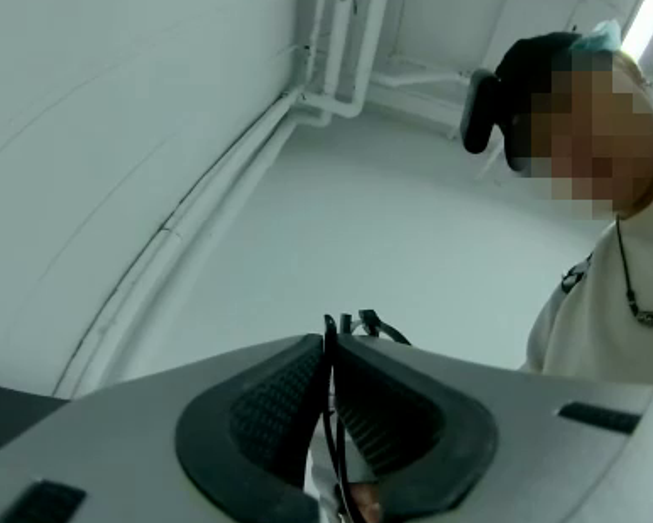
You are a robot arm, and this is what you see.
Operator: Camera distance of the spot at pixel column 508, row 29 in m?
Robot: about 1.19 m
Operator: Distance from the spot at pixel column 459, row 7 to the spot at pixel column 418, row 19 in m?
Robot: about 0.34 m
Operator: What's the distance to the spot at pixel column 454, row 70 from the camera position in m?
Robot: about 1.67 m
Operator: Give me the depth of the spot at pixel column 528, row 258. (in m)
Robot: about 1.49 m
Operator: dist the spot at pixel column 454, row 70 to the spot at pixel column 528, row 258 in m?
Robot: about 1.65 m
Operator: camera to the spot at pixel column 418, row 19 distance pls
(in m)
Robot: about 1.39 m
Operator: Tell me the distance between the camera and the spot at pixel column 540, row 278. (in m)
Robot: about 1.43 m
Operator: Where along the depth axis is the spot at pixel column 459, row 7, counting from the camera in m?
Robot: about 1.21 m
